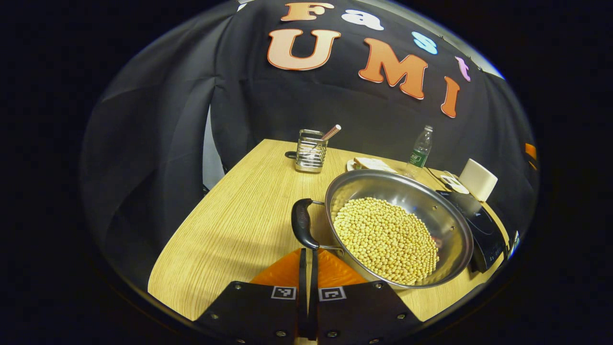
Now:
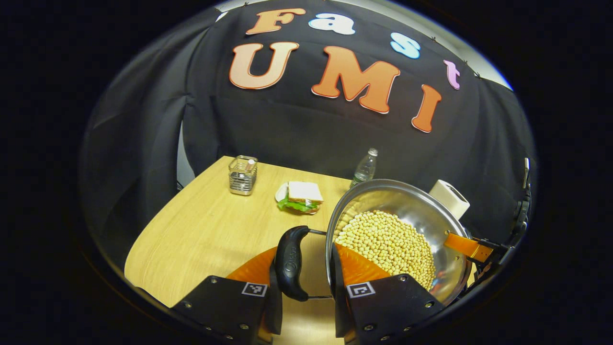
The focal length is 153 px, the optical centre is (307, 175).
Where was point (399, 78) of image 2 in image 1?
[427, 69]
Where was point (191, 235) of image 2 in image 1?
[268, 227]
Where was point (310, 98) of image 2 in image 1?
[357, 81]
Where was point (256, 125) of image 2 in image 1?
[301, 106]
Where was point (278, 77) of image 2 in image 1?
[324, 60]
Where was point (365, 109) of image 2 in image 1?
[405, 94]
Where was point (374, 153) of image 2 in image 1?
[430, 129]
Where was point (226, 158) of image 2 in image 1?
[269, 141]
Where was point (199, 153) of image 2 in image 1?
[227, 142]
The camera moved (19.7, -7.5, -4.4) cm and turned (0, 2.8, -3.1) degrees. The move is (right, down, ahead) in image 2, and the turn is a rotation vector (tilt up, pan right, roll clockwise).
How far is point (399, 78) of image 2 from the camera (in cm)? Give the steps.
In image 1: (427, 69)
Lens distortion: too large to triangulate
Depth ≈ 45.8 cm
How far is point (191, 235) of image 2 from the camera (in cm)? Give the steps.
In image 1: (268, 227)
Lens distortion: too large to triangulate
Depth ≈ 25.3 cm
